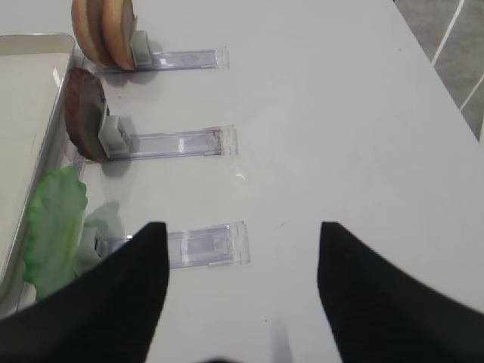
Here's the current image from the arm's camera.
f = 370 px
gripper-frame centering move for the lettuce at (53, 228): 11.9 cm to the left, then 5.2 cm down
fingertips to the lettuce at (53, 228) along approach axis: 10.1 cm
